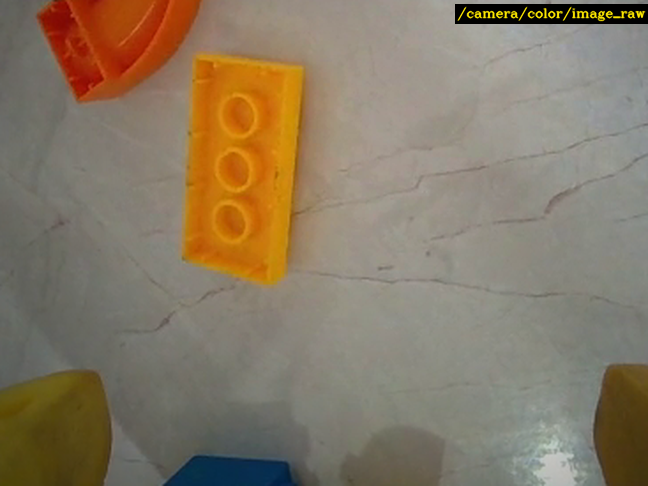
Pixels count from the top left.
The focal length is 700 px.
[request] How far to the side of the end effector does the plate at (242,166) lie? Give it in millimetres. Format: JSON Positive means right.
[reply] {"right_mm": -31}
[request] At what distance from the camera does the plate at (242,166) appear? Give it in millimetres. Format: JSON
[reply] {"result_mm": 205}
